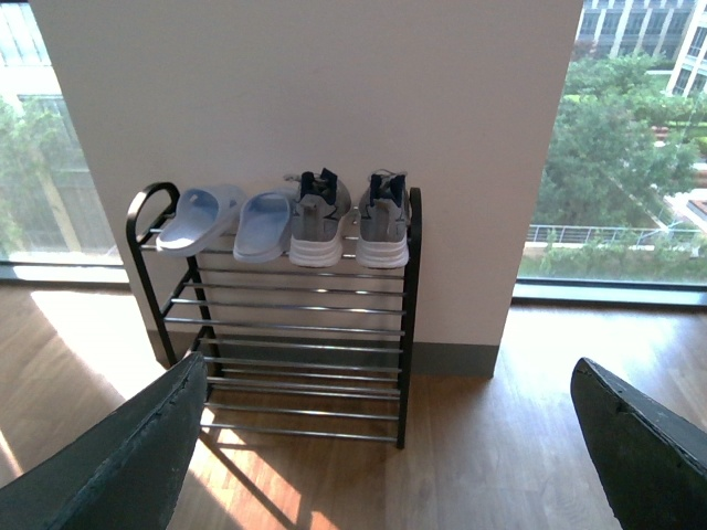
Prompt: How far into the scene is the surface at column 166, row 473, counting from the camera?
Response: 82 mm

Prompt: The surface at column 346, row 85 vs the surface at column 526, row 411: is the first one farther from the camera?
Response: no

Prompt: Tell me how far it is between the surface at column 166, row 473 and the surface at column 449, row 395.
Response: 1067 mm

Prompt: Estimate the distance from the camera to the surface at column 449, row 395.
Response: 1079 mm

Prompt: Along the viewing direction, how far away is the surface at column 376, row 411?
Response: 1035 mm

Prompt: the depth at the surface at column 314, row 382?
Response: 1098 mm

